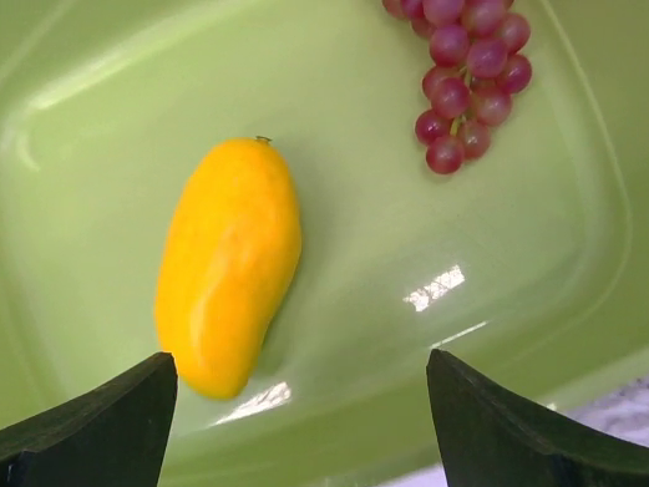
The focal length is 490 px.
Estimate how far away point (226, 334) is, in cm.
21.2
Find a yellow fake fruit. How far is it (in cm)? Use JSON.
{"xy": [228, 284], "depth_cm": 21.1}
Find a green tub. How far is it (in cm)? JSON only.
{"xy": [417, 410], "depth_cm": 21.4}
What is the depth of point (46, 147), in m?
0.282
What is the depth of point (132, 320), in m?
0.270
